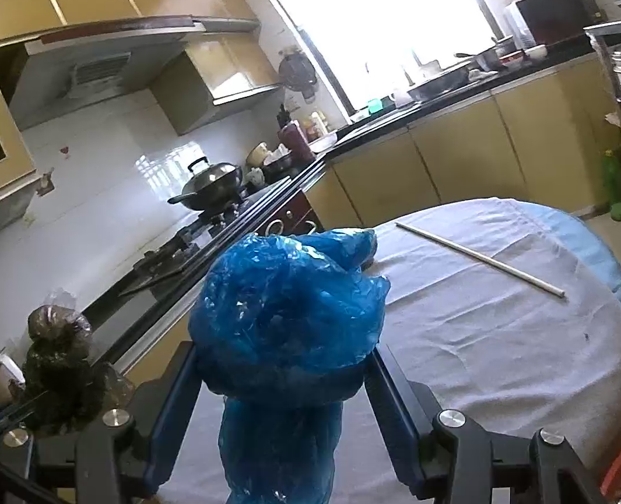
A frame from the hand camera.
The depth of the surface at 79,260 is 1.13 m.
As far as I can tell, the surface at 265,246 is 0.12 m from the camera.
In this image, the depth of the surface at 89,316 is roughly 1.10 m.
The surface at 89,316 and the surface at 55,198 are 0.47 m apart.
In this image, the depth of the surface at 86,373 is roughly 0.20 m.
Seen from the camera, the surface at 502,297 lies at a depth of 0.47 m.
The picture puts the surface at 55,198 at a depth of 1.09 m.
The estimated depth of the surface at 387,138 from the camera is 1.56 m.
